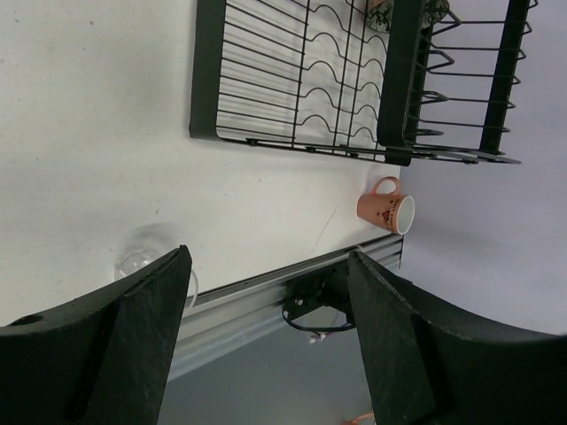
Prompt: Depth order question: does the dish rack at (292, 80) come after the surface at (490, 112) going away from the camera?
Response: yes

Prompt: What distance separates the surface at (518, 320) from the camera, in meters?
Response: In this image, the depth of the surface at (518, 320) is roughly 0.674m.

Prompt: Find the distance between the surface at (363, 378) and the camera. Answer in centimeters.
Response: The estimated depth of the surface at (363, 378) from the camera is 82.7cm.

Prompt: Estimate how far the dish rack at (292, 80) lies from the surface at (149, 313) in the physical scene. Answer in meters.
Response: Measured point to point, the surface at (149, 313) and the dish rack at (292, 80) are 0.393m apart.

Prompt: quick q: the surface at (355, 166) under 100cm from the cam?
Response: yes

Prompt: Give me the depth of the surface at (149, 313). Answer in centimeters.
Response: Seen from the camera, the surface at (149, 313) lies at a depth of 10.5cm.

